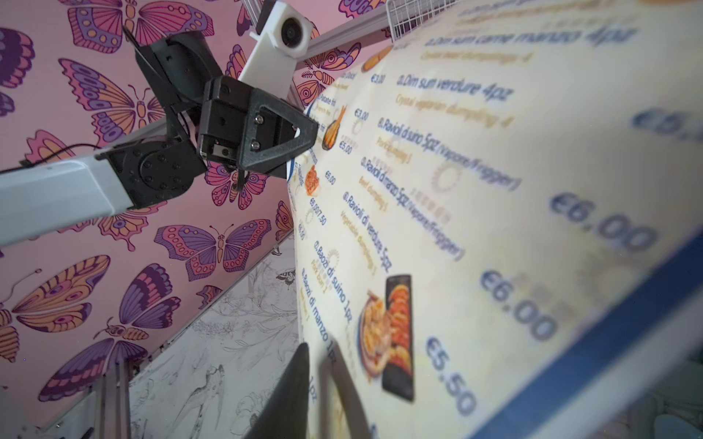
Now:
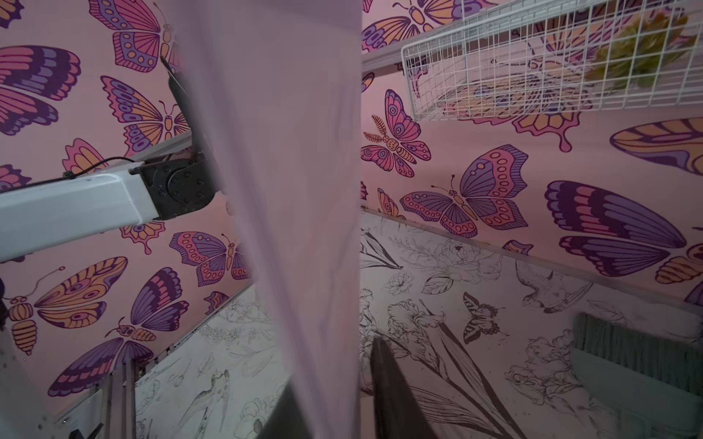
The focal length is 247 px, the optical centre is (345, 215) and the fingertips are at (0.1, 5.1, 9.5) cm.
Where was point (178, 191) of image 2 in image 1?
[152, 176]
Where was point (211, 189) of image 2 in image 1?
[189, 173]
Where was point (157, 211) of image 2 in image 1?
[131, 200]
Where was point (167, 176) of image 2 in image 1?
[139, 160]
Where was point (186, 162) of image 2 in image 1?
[160, 145]
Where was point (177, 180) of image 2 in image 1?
[150, 164]
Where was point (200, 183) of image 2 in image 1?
[177, 167]
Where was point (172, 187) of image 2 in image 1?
[145, 172]
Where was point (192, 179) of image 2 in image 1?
[168, 163]
